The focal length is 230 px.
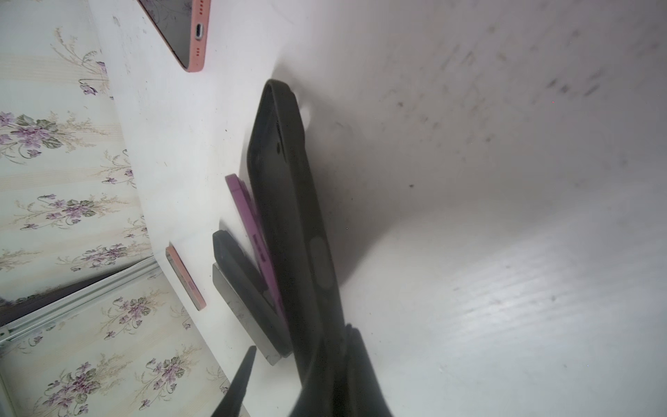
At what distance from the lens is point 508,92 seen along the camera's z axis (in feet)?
0.24

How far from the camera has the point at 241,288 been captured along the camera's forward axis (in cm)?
29.7

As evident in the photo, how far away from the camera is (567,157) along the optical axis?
0.234ft

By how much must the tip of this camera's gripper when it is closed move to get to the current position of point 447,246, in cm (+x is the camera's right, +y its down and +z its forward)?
(5.0, -3.4, 1.1)

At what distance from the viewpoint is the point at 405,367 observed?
6.12 inches

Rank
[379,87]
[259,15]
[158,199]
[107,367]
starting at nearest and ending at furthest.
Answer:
1. [379,87]
2. [259,15]
3. [158,199]
4. [107,367]

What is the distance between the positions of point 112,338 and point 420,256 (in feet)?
3.27

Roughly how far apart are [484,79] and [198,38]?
183mm

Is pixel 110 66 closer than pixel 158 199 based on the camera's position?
Yes

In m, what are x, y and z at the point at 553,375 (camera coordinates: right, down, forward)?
(0.090, 0.065, 0.097)

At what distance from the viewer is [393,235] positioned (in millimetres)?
124

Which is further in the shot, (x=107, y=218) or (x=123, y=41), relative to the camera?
(x=107, y=218)

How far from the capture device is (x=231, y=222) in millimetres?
256

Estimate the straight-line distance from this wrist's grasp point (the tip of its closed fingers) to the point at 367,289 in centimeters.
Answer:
6.0

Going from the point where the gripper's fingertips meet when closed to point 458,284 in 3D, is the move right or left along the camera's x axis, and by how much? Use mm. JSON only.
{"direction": "right", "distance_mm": 57}

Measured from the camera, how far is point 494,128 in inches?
3.16

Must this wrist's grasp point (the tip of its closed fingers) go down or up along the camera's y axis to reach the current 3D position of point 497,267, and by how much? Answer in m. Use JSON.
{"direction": "up", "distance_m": 0.028}

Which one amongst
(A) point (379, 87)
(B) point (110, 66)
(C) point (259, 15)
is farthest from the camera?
(B) point (110, 66)

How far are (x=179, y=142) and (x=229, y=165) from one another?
111mm

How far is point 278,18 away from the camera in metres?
0.12

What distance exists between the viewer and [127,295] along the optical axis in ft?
2.56

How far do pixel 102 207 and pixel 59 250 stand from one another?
0.576ft

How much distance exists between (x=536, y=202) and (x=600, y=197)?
0.048 feet

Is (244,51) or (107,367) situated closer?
(244,51)

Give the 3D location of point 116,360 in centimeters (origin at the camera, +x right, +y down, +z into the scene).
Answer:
(-64.8, 42.3, 69.0)

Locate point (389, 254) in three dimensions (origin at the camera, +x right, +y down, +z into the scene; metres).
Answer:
(0.030, 0.025, 0.130)

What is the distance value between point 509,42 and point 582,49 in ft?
0.06
